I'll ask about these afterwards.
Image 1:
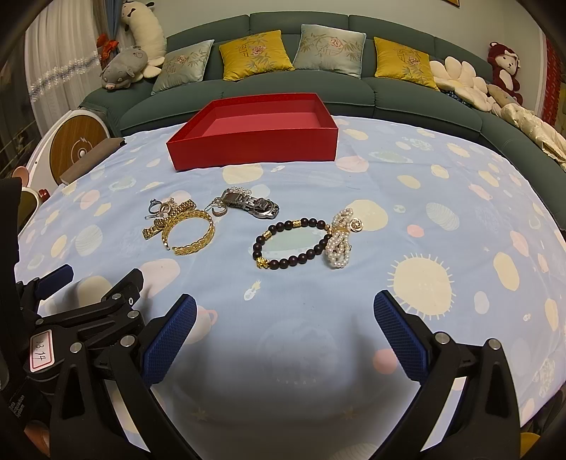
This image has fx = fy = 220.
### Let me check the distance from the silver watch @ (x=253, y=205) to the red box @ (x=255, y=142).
~10 cm

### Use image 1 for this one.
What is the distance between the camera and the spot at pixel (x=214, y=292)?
~16 cm

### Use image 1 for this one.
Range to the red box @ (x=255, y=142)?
~27 cm

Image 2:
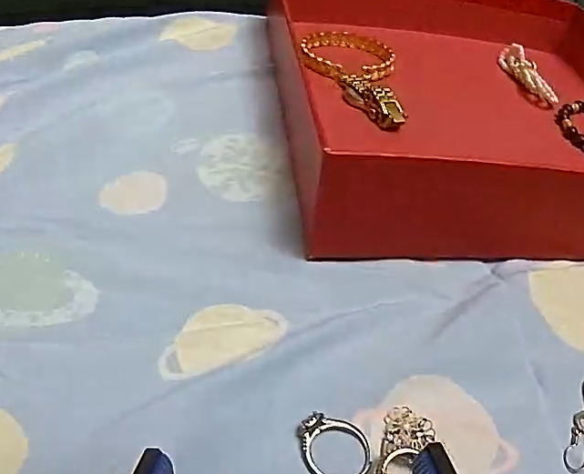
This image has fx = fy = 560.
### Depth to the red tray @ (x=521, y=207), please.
~20 cm

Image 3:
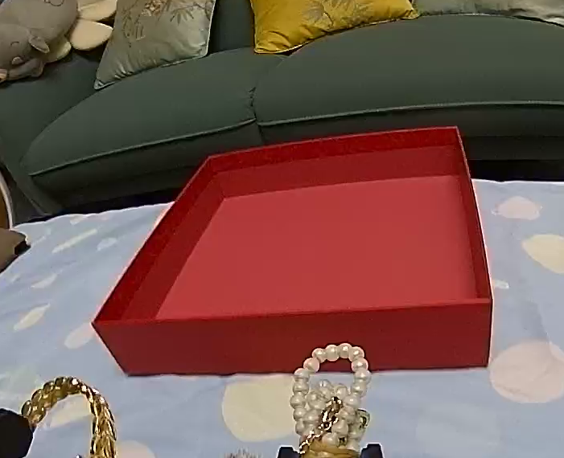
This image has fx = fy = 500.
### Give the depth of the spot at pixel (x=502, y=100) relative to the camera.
~82 cm

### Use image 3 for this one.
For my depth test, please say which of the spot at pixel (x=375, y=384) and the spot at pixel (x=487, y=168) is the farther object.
The spot at pixel (x=487, y=168)

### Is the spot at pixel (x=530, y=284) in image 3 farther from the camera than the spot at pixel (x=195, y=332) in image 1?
Yep

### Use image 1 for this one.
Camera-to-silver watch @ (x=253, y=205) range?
~22 cm

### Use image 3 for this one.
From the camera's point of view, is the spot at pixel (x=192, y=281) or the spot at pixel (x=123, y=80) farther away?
The spot at pixel (x=123, y=80)

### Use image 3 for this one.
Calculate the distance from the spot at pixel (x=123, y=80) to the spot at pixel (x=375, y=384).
~134 cm

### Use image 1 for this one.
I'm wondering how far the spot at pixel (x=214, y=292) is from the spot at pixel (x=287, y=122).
~37 cm

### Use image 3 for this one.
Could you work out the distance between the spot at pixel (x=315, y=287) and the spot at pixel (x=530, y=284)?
~15 cm

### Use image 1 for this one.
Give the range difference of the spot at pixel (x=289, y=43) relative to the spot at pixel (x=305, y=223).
~83 cm

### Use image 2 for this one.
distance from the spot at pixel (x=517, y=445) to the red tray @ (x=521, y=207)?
~9 cm

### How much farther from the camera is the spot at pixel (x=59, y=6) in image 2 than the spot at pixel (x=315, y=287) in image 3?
47 cm

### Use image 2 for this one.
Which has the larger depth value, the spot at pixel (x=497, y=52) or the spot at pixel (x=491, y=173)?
The spot at pixel (x=497, y=52)

